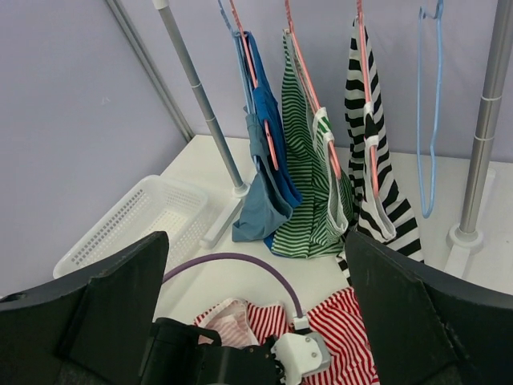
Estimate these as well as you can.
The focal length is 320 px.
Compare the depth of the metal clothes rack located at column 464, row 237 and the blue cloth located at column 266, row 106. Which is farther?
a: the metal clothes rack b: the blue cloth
a: the metal clothes rack
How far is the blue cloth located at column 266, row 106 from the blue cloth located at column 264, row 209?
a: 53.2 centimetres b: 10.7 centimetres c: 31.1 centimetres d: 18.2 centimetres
c: 31.1 centimetres
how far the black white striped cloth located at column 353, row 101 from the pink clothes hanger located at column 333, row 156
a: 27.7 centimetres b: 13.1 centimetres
a: 27.7 centimetres
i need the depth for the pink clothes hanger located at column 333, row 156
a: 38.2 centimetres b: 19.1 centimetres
a: 38.2 centimetres
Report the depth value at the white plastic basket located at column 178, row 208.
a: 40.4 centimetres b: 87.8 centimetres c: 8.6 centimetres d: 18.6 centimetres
b: 87.8 centimetres
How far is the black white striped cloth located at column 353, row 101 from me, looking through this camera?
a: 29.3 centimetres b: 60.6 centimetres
b: 60.6 centimetres
